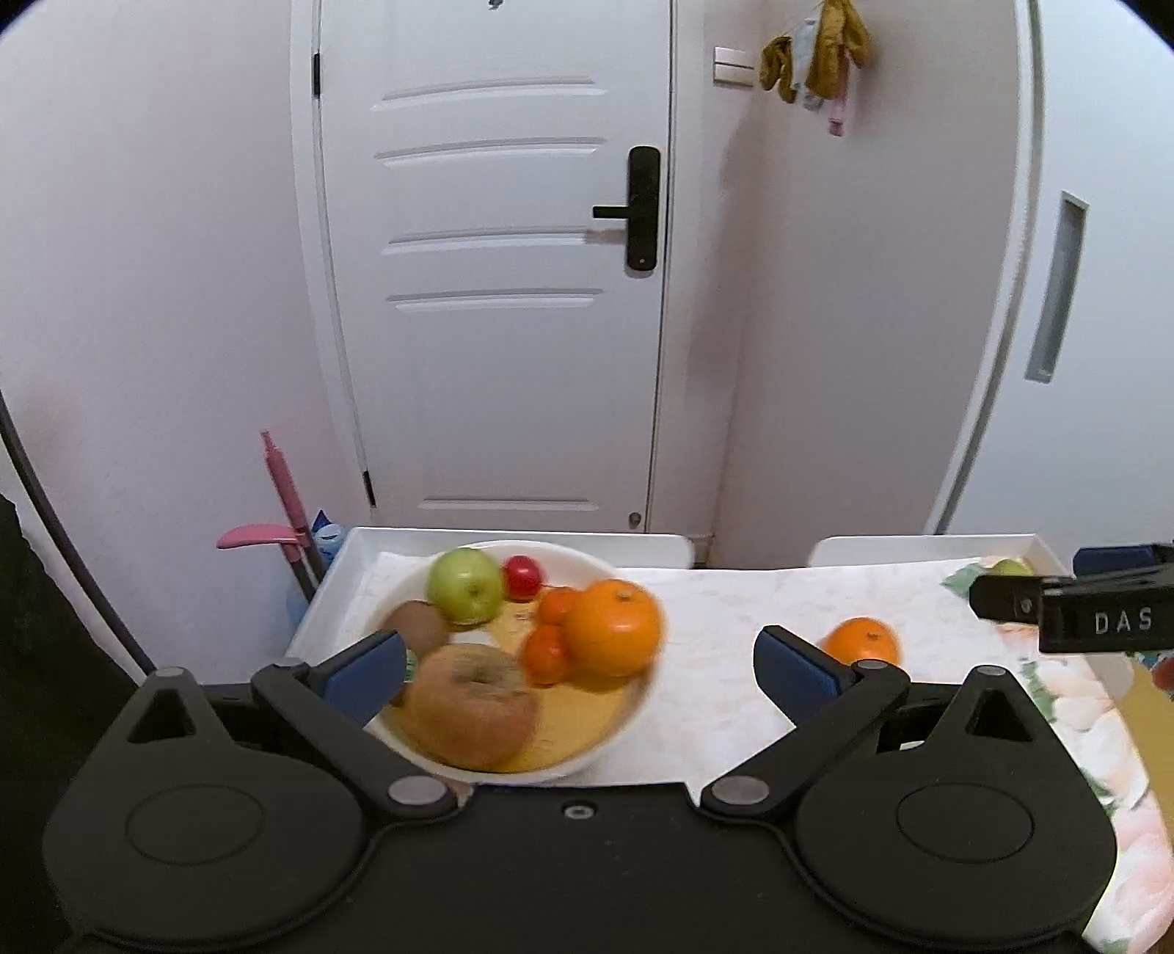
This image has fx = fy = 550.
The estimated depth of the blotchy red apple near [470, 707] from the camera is ten inches.
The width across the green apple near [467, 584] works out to two inches.
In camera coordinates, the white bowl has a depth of sixteen inches.
